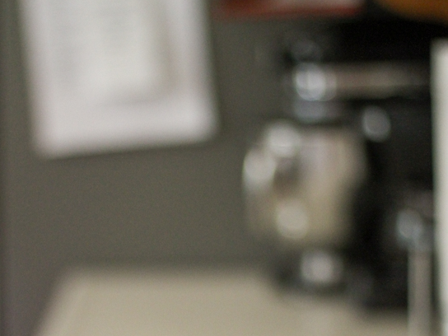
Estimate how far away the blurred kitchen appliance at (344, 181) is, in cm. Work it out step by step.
Opposite edges: (383, 16), (368, 309)
Actual span: about 31.9 cm
Span in pixels = sqrt((383 - 368)^2 + (309 - 16)^2) = 293 px
Focal length: about 2040 px
Depth = focal length * actual span / span in pixels = 2040 * 31.9 / 293 = 222.1 cm
